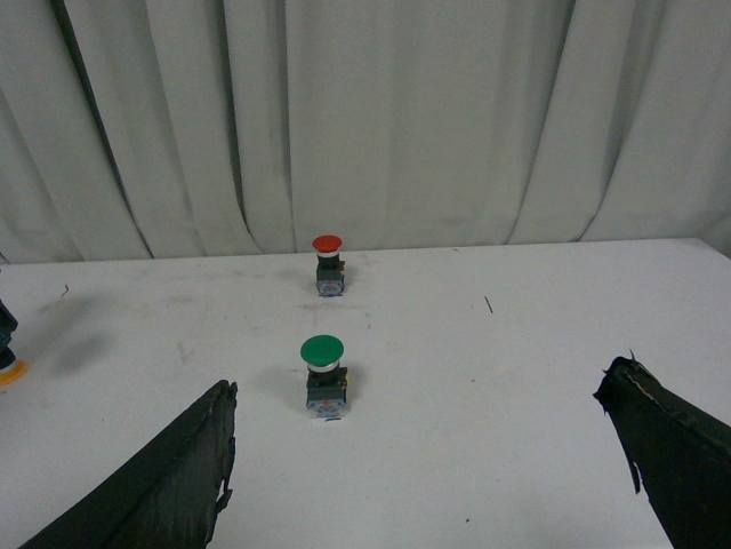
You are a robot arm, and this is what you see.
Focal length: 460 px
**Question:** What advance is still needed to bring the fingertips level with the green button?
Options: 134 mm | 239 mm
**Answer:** 239 mm

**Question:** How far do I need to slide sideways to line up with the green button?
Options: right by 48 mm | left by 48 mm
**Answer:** left by 48 mm

